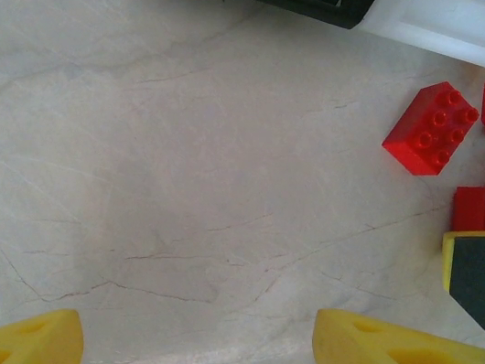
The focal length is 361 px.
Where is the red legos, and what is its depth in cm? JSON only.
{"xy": [432, 129], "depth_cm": 21.2}
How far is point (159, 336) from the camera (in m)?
0.205
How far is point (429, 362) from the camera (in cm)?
7.0
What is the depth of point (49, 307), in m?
0.193
